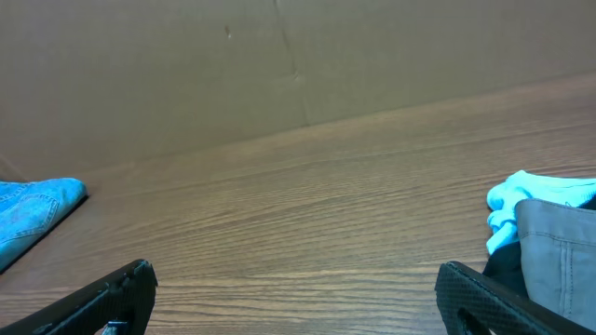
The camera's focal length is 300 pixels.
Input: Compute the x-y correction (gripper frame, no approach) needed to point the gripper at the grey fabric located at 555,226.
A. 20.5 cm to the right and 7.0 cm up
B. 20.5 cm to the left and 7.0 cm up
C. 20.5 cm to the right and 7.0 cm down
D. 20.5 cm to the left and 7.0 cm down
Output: C
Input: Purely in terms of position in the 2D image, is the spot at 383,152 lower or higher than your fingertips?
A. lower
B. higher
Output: B
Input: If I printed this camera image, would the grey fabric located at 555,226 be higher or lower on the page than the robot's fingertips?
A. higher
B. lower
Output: A
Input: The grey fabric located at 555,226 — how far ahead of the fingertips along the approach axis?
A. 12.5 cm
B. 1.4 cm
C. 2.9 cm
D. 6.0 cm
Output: A
